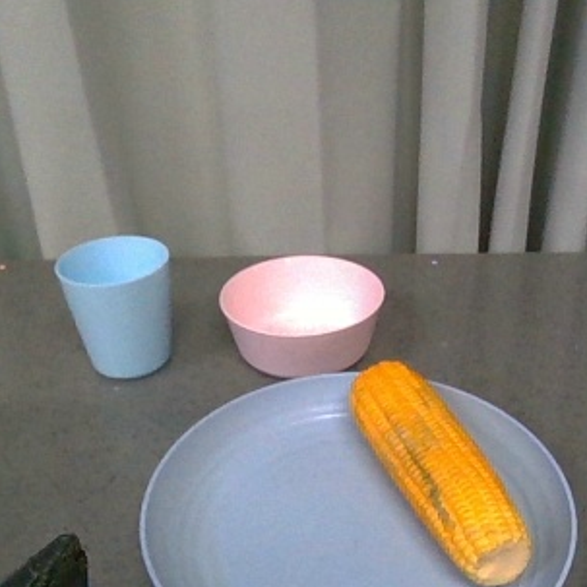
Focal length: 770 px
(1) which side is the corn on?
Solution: right
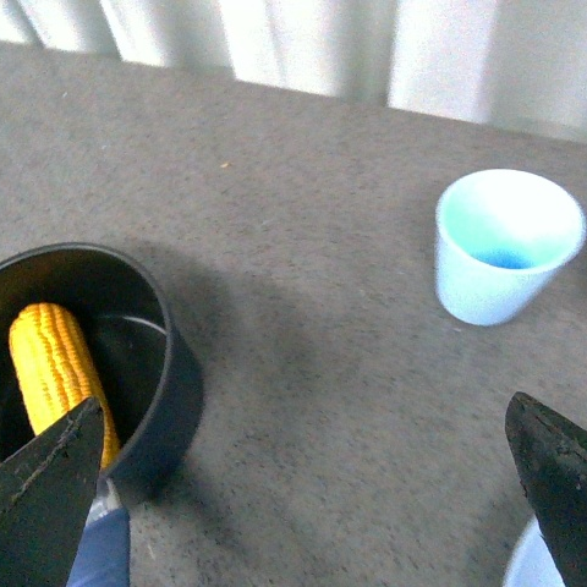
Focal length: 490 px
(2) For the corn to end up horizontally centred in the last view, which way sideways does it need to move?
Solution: right
